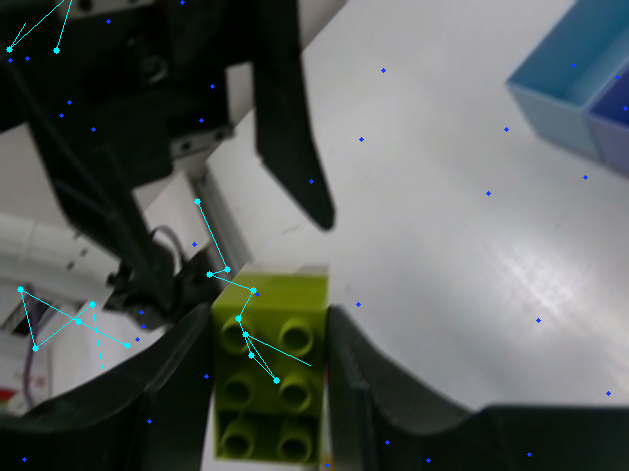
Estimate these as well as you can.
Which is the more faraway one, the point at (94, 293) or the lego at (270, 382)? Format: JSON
{"estimate": "point at (94, 293)"}
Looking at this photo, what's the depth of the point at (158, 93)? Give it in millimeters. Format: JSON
{"estimate_mm": 234}
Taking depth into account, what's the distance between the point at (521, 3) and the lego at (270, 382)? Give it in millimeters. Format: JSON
{"estimate_mm": 538}
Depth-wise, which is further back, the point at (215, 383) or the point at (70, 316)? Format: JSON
{"estimate": "point at (70, 316)"}
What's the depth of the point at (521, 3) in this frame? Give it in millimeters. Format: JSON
{"estimate_mm": 534}
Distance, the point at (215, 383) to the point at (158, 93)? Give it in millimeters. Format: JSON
{"estimate_mm": 154}
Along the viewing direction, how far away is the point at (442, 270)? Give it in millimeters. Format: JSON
{"estimate_mm": 456}
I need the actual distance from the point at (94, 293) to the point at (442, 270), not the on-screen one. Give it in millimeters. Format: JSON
{"estimate_mm": 348}
